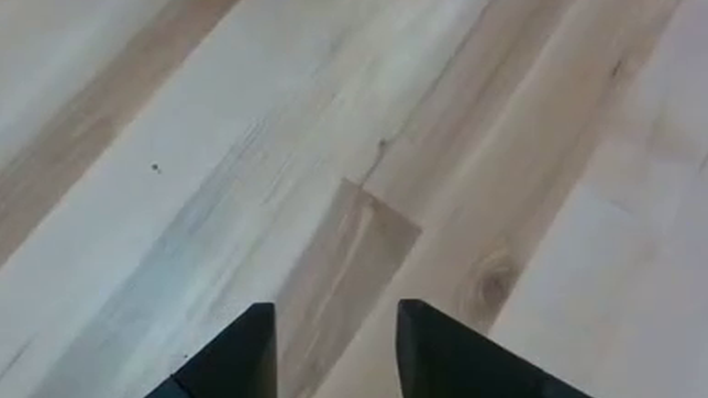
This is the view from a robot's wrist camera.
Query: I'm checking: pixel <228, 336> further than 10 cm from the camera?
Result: No.
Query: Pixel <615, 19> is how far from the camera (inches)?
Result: 12.4 in.
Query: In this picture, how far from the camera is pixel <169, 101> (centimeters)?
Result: 26.1 cm.
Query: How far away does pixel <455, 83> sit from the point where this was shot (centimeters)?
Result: 28.7 cm.
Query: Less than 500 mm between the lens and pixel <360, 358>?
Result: Yes.
